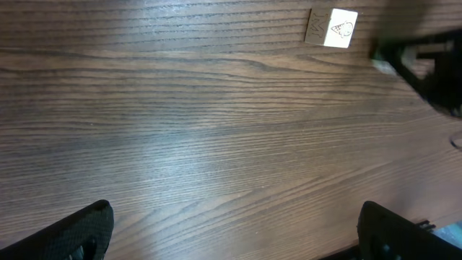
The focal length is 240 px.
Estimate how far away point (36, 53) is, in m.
0.159
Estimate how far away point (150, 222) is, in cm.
25.8
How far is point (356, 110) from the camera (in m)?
0.302
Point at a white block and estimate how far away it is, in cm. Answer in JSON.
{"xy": [333, 21], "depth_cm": 19.9}
